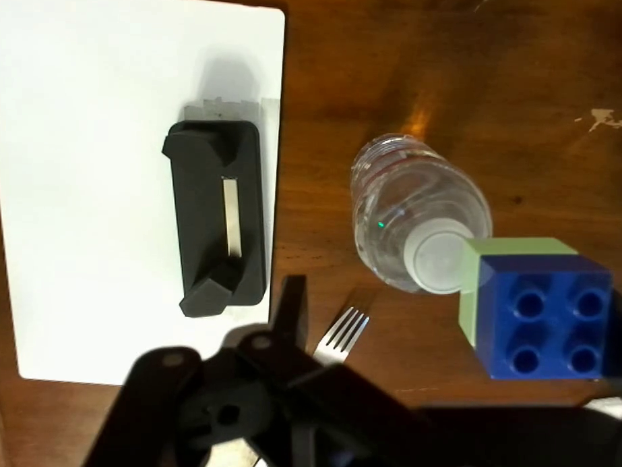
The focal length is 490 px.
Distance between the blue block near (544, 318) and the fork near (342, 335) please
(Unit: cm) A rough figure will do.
about 29 cm
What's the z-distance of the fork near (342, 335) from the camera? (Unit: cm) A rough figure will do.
about 41 cm
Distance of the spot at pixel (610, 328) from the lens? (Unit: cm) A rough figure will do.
about 13 cm
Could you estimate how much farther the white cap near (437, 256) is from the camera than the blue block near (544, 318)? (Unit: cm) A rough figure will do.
about 5 cm
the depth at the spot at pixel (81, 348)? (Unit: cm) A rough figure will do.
about 42 cm
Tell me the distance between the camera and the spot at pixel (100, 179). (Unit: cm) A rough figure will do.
about 38 cm
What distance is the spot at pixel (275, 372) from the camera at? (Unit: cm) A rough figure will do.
about 10 cm
